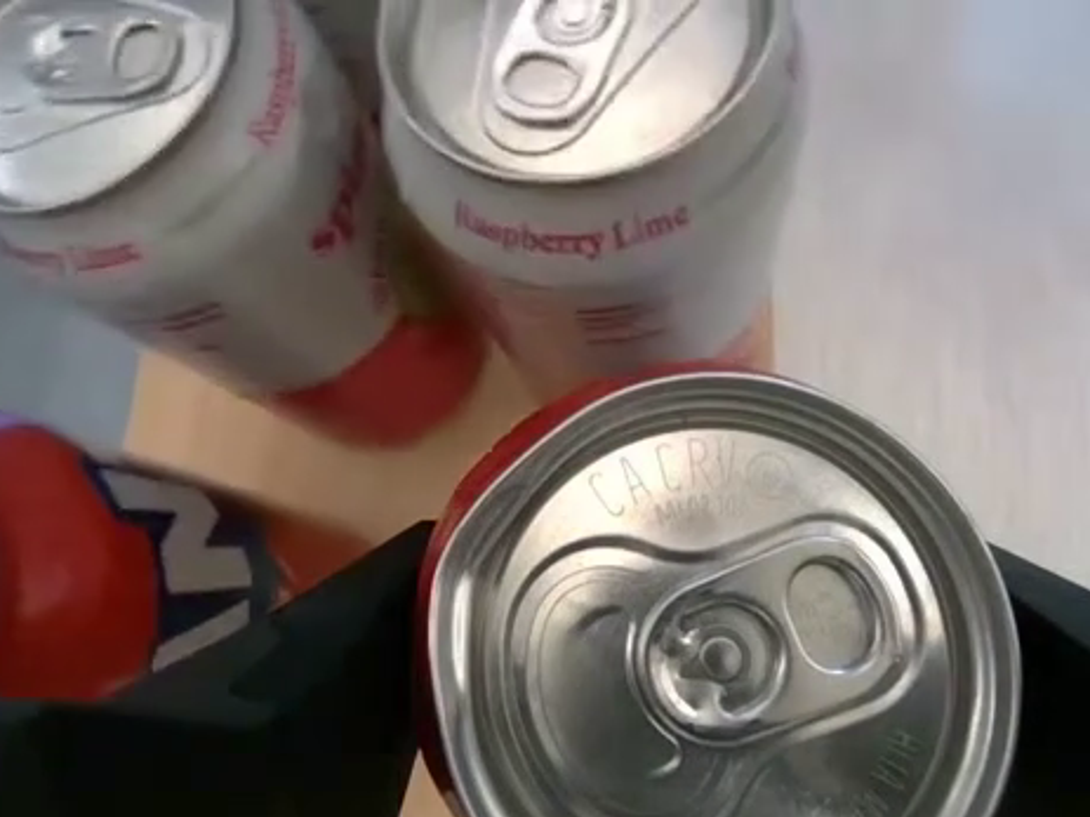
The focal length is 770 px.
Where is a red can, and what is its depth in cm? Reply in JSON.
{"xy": [31, 568], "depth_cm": 9.9}
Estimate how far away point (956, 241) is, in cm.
36.4
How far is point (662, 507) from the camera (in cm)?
7.4
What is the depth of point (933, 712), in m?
0.068
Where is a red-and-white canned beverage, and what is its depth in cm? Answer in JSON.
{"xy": [596, 118], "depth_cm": 10.0}
